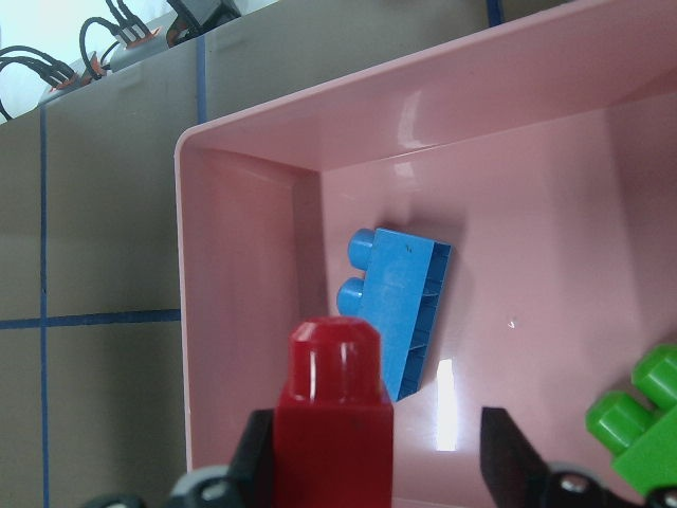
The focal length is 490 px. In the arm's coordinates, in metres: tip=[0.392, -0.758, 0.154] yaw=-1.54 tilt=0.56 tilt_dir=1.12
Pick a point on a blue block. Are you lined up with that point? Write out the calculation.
Blue block: pixel (398, 293)
Going straight down, the gripper lands at: (377, 432)
Offset right in the picture ~ -0.038 m, ignoring height (the point only appears right of the landing spot because of the viewpoint)
Offset up in the picture ~ 0.052 m
Picture right, in the arm's axes = (cos(yaw), sin(yaw)) = (cos(-1.54), sin(-1.54)) = (0.031, -1.000)
Picture up, in the arm's axes = (-sin(yaw), cos(yaw)) = (1.000, 0.031)
Move = offset right * picture right + offset up * picture up = -0.038 * (0.031, -1.000) + 0.052 * (1.000, 0.031) = (0.051, 0.040) m
Goal = tip + move = (0.392, -0.758) + (0.051, 0.040) = (0.443, -0.718) m
Length of the move = sqrt(0.051**2 + 0.040**2) = 0.065 m
Lined up (within 0.02 m)? 0.065 >= 0.02, so no
